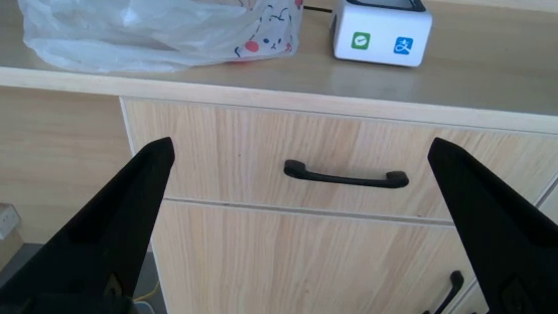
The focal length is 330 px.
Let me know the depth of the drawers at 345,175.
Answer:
35.7 centimetres
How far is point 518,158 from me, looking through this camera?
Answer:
34.2 centimetres
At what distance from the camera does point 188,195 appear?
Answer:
38.4 centimetres
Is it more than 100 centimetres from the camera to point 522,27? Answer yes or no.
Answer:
No
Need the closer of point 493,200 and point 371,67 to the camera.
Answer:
Point 493,200
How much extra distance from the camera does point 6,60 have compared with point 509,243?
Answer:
22.4 centimetres
